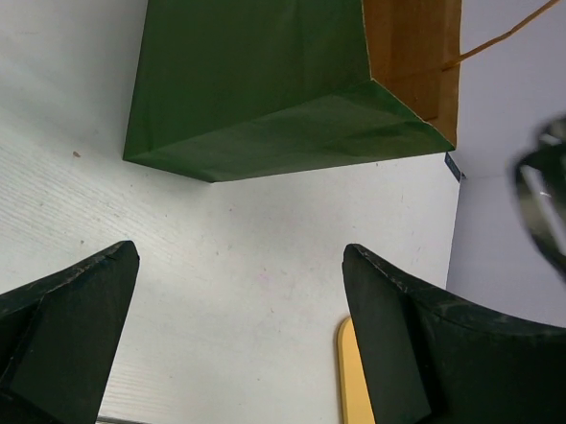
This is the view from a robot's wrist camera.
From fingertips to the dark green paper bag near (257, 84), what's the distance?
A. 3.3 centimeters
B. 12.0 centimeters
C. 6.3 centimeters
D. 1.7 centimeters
B
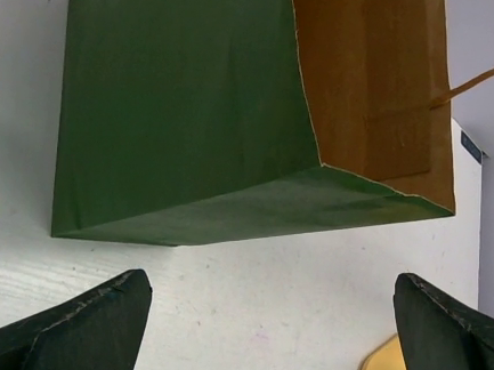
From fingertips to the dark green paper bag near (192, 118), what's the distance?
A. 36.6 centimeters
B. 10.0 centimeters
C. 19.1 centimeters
B
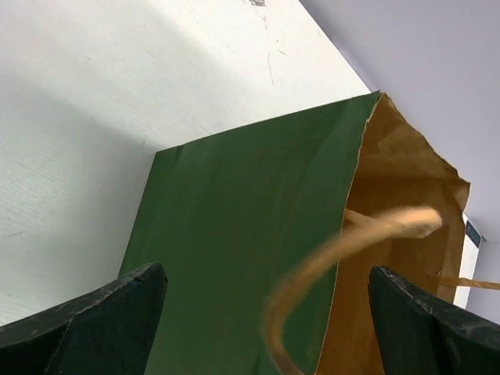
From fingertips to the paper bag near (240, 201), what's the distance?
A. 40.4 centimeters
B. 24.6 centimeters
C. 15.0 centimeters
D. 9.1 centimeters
D
